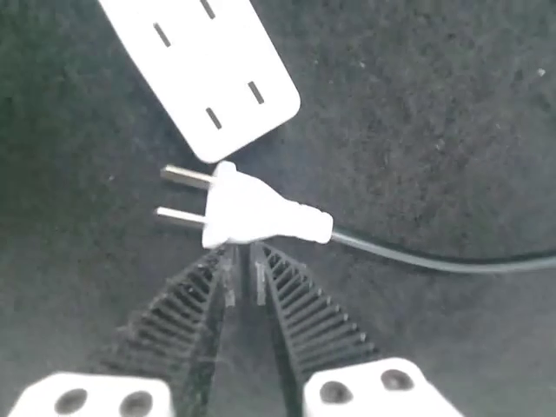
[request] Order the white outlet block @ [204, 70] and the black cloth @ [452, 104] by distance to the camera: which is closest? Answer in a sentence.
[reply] Pretty sure it's the white outlet block.
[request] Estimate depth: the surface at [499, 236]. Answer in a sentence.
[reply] Its depth is about 13.6 cm.
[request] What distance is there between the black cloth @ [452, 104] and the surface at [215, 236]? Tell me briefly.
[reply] About 8.2 cm.
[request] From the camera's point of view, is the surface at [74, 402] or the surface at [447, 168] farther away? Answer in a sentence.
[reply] The surface at [447, 168] is the farther one.
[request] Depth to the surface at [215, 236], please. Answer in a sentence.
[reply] The camera is 12.0 cm from the surface at [215, 236].
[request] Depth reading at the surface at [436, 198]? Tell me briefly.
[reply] Estimated at 13.0 cm.
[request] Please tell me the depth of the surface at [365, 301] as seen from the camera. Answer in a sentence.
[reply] The depth is 14.0 cm.
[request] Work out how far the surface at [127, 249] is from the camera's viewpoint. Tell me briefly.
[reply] About 12.6 cm.
